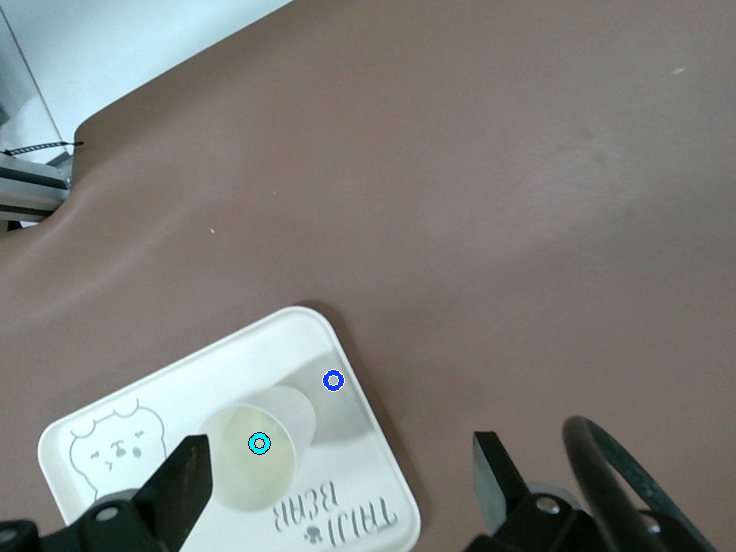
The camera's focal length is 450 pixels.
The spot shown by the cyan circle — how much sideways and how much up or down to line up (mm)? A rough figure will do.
Left 77 millimetres; down 94 millimetres.
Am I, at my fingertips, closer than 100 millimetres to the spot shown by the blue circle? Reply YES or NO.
NO.
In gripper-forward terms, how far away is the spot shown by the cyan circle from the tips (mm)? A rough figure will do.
182 millimetres.
